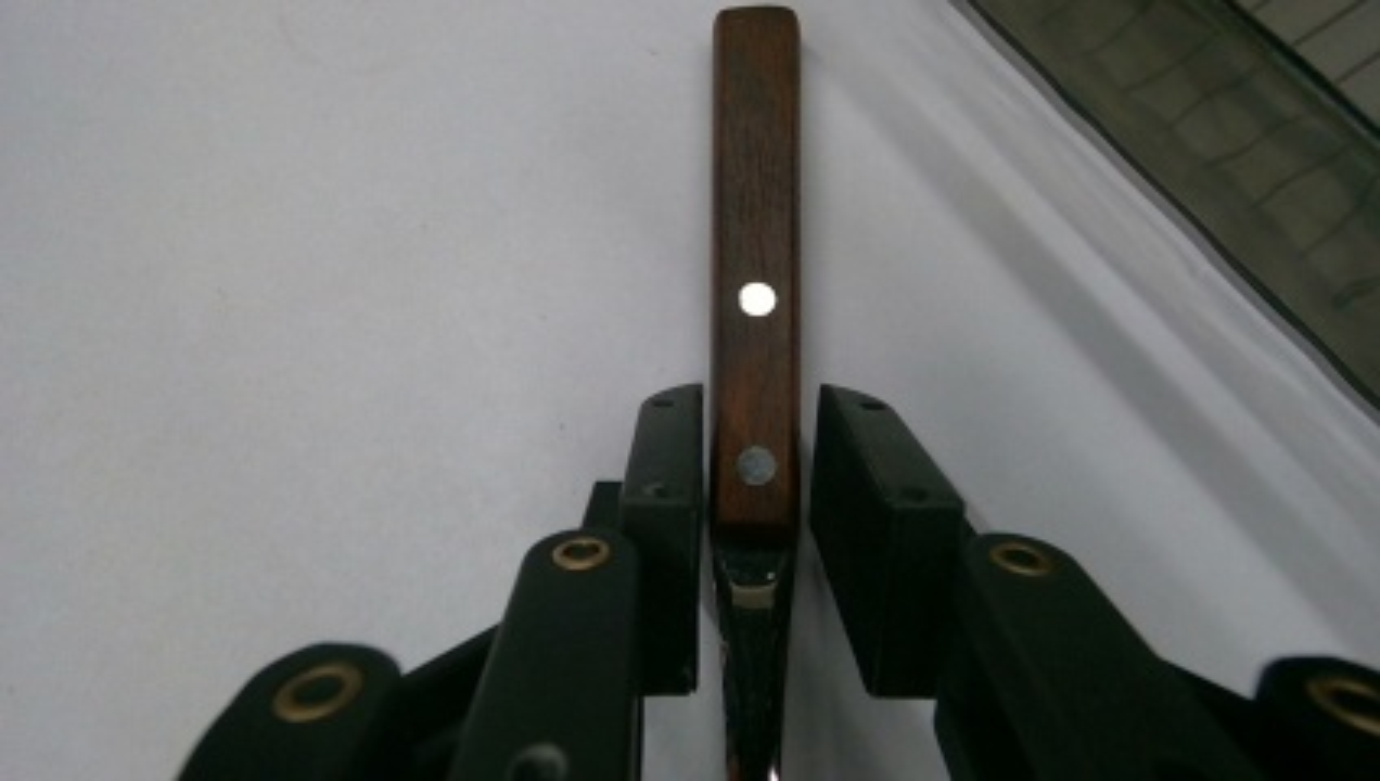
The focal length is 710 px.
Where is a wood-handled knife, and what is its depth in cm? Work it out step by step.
Pixel: (756, 245)
Edges: (711, 393), (799, 393)
Apparent size = 799 - 711 = 88 px
Actual size: about 1.1 cm
Distance from the camera = focal length * actual size / apparent size = 710 * 1.1 / 88 = 8.9 cm
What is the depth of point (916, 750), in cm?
10.2
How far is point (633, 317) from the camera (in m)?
0.121
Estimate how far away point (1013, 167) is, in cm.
12.9
